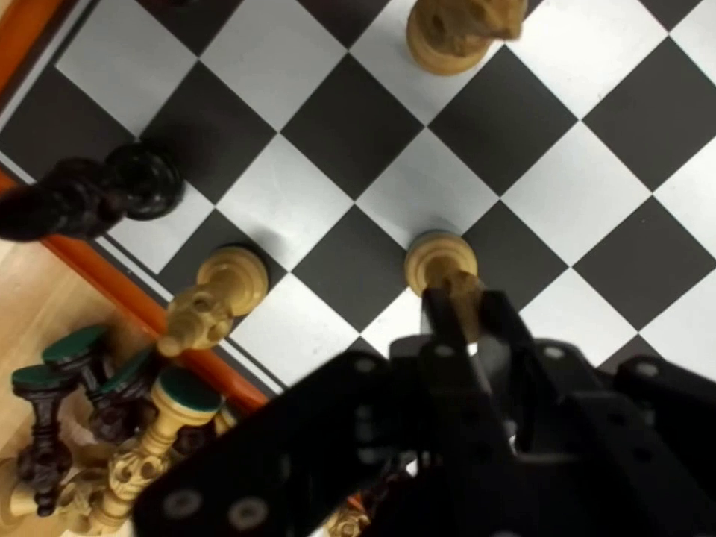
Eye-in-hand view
1. Measured from the camera, is the point at (66,503) farther than the point at (251,187)? Return a boolean.
true
2. Between the point at (705,324) and the point at (41,375), what's the distance? Roughly is fine.
~28 cm
3. Let me check the distance from the point at (66,503) to the point at (197,186). Roughly is fine.
~16 cm
4. Which of the point at (657,65) and the point at (41,375) is at the front, depth-wise?
the point at (657,65)
5. Guess how far the point at (197,186) is from the lens. Roughly is fine.
~22 cm
6. How far are the point at (161,437) and the point at (657,65) from each other? Roughly is fine.
~24 cm
7. Estimate the camera's range to the point at (705,324). Roughly is fine.
~21 cm
